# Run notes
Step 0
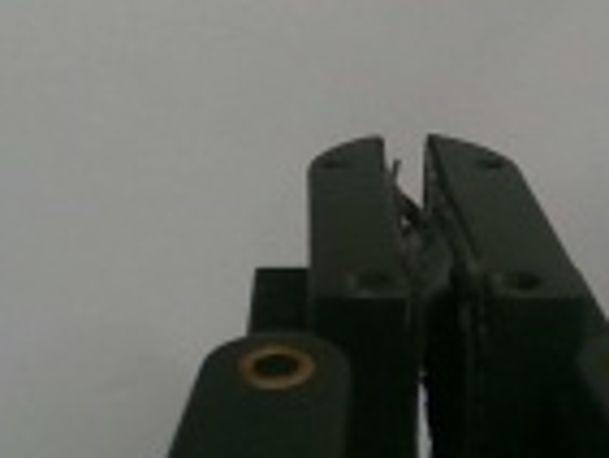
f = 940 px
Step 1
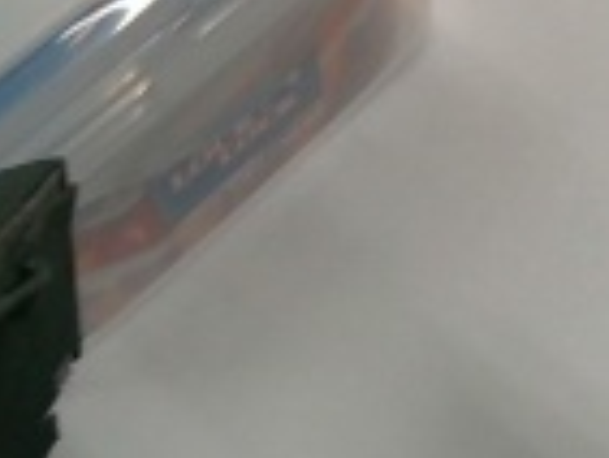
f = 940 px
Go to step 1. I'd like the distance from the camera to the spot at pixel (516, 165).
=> about 17.1 centimetres
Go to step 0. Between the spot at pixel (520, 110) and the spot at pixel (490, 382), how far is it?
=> about 12.5 centimetres
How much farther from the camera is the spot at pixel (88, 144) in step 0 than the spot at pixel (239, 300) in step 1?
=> 2.9 centimetres
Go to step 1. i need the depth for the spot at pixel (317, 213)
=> about 17.2 centimetres
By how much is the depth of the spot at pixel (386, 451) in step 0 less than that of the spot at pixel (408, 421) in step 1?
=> 7.4 centimetres
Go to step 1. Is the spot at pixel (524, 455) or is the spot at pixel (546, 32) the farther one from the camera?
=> the spot at pixel (546, 32)
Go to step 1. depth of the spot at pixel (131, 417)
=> about 15.9 centimetres
